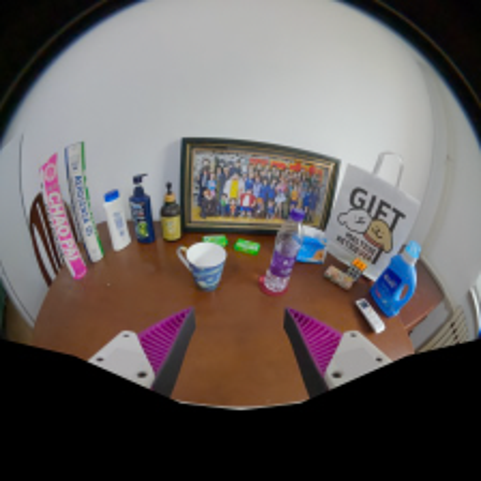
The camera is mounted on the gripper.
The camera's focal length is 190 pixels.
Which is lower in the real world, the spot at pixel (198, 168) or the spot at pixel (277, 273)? the spot at pixel (277, 273)
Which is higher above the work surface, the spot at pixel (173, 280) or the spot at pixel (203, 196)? the spot at pixel (203, 196)
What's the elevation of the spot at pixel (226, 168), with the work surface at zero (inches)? 9.5 inches
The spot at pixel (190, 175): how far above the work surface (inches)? 8.3 inches
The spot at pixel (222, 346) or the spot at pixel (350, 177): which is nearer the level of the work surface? the spot at pixel (222, 346)
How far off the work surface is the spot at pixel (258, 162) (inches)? 10.7 inches
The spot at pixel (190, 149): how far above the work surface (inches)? 12.0 inches
